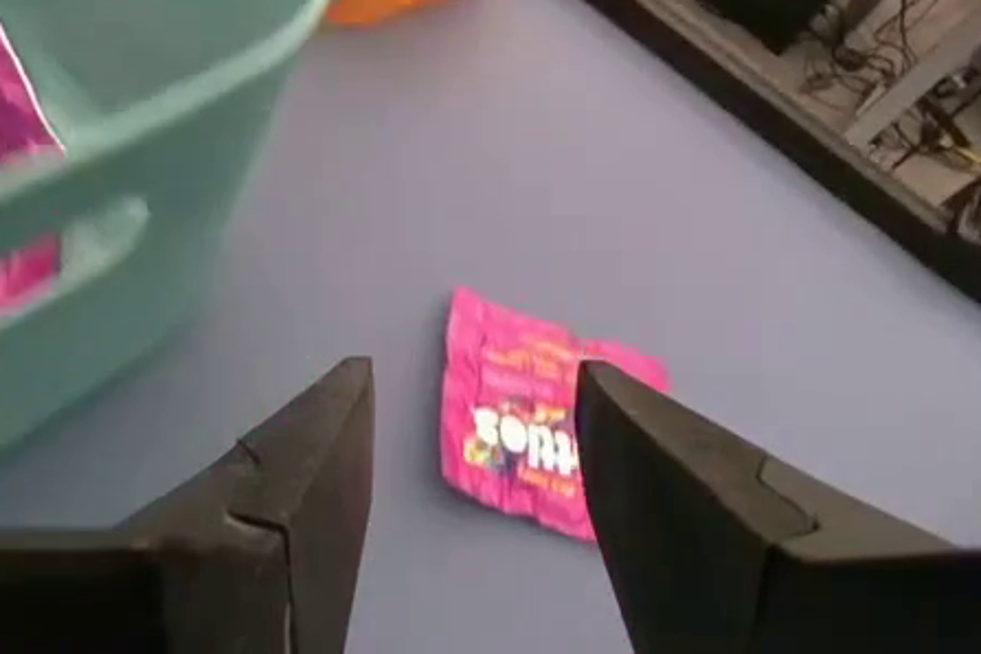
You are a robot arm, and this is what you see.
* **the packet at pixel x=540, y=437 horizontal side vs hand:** Right
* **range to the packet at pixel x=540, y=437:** 22 cm
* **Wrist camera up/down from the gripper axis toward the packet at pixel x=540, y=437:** Down
